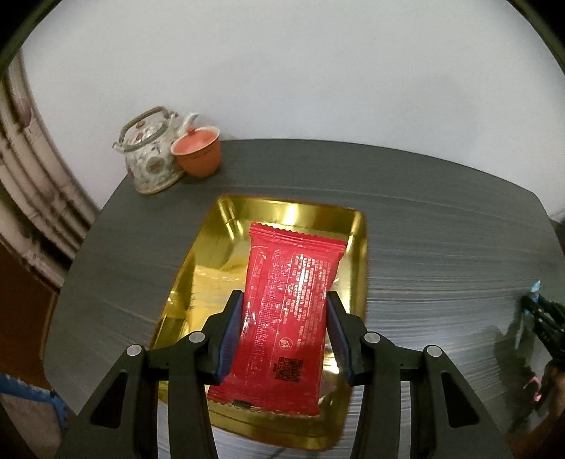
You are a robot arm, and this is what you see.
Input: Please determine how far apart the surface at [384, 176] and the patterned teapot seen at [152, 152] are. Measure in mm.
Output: 390
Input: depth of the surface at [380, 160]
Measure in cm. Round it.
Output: 35
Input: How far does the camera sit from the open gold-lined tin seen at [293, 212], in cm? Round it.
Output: 25
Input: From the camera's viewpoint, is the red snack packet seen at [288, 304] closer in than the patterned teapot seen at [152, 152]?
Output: Yes.
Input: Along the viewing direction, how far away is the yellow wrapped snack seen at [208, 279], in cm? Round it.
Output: 17
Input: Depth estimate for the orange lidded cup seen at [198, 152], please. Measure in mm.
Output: 294
